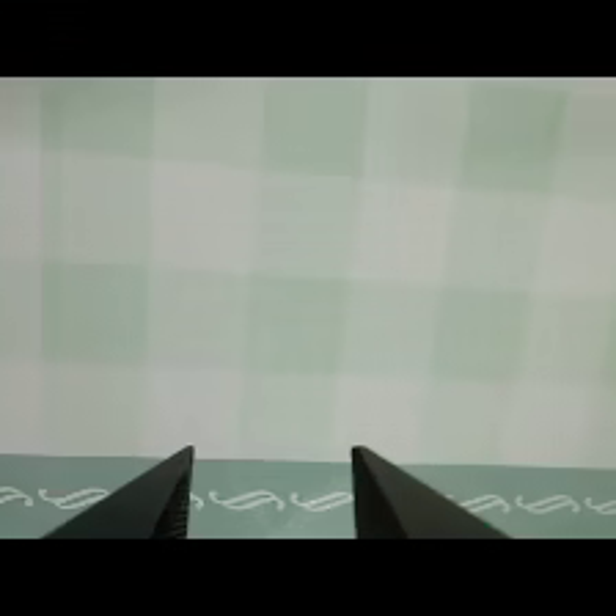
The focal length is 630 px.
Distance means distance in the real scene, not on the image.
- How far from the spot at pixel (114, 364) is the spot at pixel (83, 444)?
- ~3.8cm
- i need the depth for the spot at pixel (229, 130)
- ~24.4cm
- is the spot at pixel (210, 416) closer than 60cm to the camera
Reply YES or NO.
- YES
